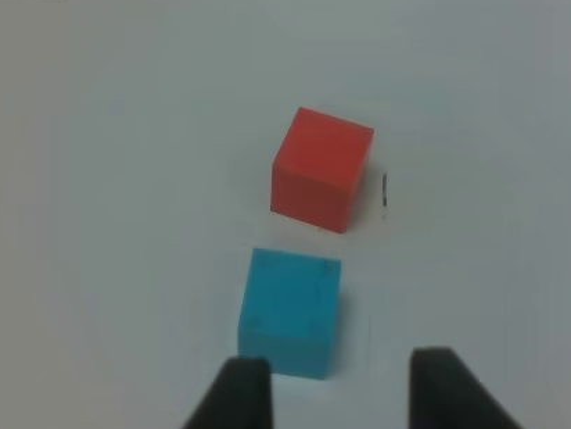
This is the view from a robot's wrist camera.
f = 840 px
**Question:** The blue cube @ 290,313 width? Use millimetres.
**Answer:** I'd put it at 42 mm.

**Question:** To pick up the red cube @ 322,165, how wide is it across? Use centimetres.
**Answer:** Roughly 4.2 cm.

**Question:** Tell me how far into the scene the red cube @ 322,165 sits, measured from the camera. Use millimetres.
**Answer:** Approximately 401 mm.

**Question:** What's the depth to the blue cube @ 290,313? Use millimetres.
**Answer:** Maybe 358 mm.

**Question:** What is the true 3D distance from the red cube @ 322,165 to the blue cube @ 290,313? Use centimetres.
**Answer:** Around 7.8 cm, point to point.

